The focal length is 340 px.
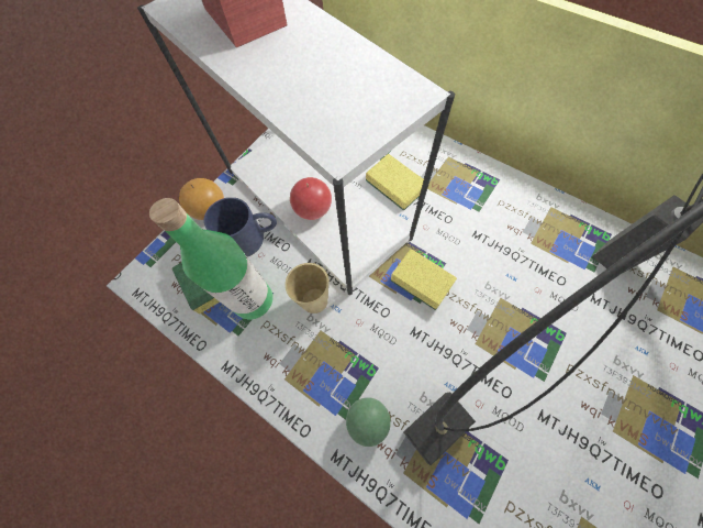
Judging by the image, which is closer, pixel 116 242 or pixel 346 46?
pixel 346 46

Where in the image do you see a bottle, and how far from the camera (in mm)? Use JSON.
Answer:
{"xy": [214, 262], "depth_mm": 419}

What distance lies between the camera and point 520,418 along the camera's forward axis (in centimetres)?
52.8

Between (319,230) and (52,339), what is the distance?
5.474ft

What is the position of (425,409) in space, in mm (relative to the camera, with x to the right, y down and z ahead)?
(119, 233, 537)

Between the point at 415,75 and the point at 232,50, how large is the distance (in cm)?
21.9

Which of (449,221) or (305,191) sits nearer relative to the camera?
(305,191)

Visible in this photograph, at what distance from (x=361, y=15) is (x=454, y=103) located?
10.51 inches

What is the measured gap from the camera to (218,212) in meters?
0.626

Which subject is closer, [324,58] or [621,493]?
[324,58]

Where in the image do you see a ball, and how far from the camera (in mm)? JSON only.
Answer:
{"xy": [368, 421], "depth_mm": 472}

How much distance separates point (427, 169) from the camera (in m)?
0.466

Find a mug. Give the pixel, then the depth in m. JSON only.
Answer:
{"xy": [234, 220], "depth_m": 0.671}

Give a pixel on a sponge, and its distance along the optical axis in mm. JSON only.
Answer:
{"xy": [394, 182], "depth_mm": 682}

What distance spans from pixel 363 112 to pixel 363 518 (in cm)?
143.2

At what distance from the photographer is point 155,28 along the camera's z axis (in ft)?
1.510

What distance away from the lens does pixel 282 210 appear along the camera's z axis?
0.676 m

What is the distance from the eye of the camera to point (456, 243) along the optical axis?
2.142 feet

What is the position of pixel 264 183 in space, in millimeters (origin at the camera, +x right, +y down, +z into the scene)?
(-183, -169, 705)

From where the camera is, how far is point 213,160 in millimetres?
1964

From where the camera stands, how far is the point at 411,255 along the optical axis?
0.611m
